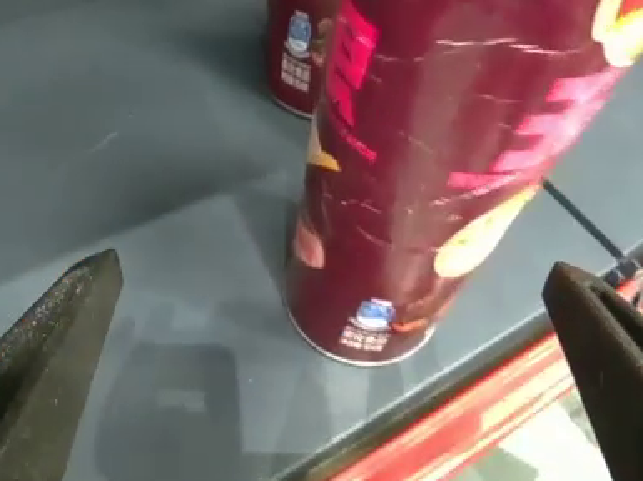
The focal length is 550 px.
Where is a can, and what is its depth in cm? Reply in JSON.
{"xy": [473, 79], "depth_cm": 10.7}
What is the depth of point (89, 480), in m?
0.189
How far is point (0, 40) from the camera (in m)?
0.287
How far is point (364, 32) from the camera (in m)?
0.113
